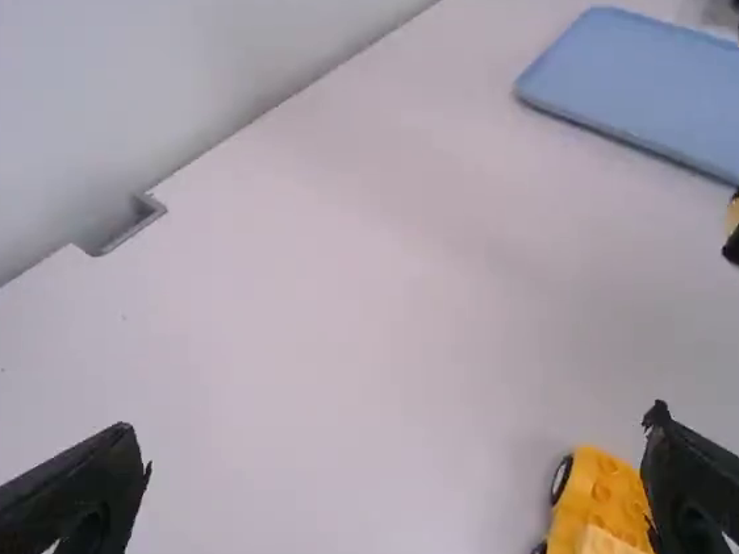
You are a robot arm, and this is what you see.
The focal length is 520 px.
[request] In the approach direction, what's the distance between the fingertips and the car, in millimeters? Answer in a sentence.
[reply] In the pointing direction, the distance still to close between the jaws and the car is 84 mm.
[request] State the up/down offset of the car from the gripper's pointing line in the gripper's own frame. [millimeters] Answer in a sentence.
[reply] In the tool frame, the up-or-down offset from the tool line to the car is 141 mm down.
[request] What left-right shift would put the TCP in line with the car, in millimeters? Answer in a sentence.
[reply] Compared with the fingertips, the car sits off to the side by 94 mm to the right.
